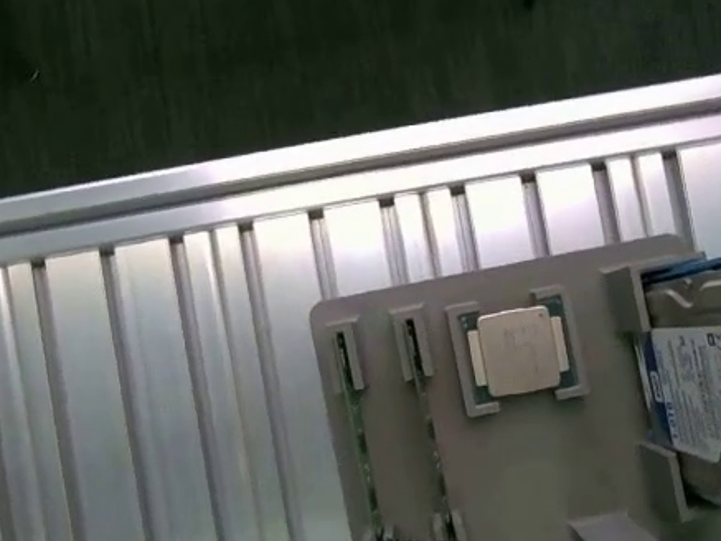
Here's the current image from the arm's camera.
Q: Which of the ram near (433, 449) and the hard drive near (710, 411) is the camera farther from? Tell me briefly.
A: That would be the ram.
Q: What's the distance to the silver chip near (515, 353) from the camera position? (in millimeters) Tell me briefly.
A: 330 mm.
Q: The spot at pixel (114, 122) or the holder near (528, 477): which one is nearer the camera? Tell me briefly.
A: The holder near (528, 477) is in front.
Q: How far does the spot at pixel (672, 472) lie from the point of view of this shot? (in millimeters) Tell me briefly.
A: Its depth is about 296 mm.
Q: Find the depth of the spot at pixel (291, 413). (in millimeters) Tell me briefly.
A: Roughly 354 mm.
Q: How far away does the spot at pixel (78, 126) sit from the point where this was shot? (in millimeters) Tell me briefly.
A: Roughly 1254 mm from the viewpoint.
Q: What's the straight distance from the silver chip near (515, 353) over to the hard drive near (710, 411)? (in millimeters) Tell me briefly.
A: Estimated: 98 mm.
Q: Guess how far the spot at pixel (75, 17) is from the lens. (in millimeters) Tell me briefly.
A: It's 1286 mm away.
